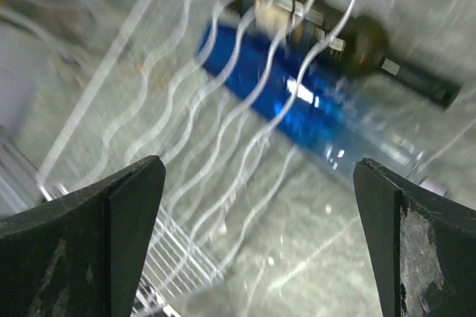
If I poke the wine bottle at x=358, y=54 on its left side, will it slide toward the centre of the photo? No.
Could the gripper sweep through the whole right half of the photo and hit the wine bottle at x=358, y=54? Yes.
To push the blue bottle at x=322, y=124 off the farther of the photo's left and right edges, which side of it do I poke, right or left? Right.
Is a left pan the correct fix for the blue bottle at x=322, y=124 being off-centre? No.
